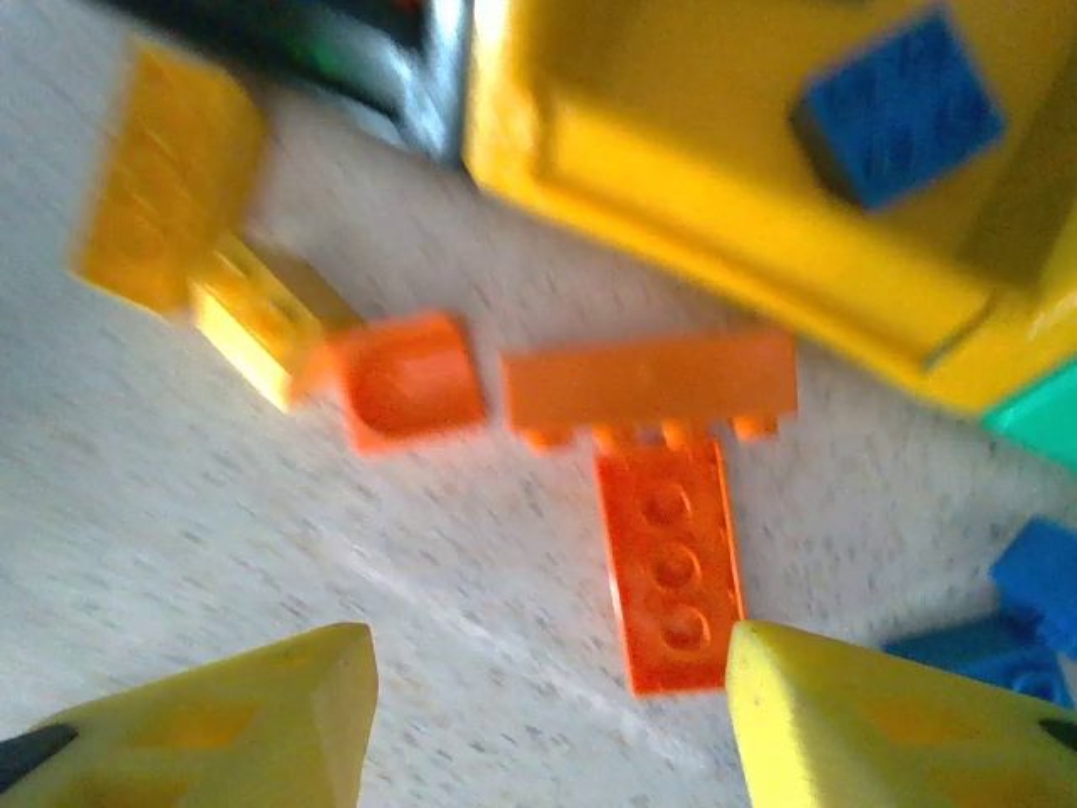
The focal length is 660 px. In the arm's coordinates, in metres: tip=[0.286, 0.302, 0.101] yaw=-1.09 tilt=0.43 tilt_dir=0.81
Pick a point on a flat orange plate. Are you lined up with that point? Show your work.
Flat orange plate: pixel (670, 564)
Going straight down, the gripper lands at: (597, 521)
Gap right in the image ≈ 0.019 m
Gap up in the image ≈ -0.009 m
Image right, in the arm's axes = (cos(yaw), sin(yaw)) = (cos(-1.09), sin(-1.09)) = (0.462, -0.887)
Image up, in the arm's axes = (-sin(yaw), cos(yaw)) = (0.887, 0.462)
Move = gap right × image right + gap up × image up = 0.019 × (0.462, -0.887) + (-0.009) × (0.887, 0.462) = (0.001, -0.021) m
New position = tip + move = (0.286, 0.302) + (0.001, -0.021) = (0.287, 0.281) m
Distance to move = √(0.001² + (-0.021)²) = 0.021 m
Lined up (within 0.02 m)? 0.021 ≥ 0.02, so no
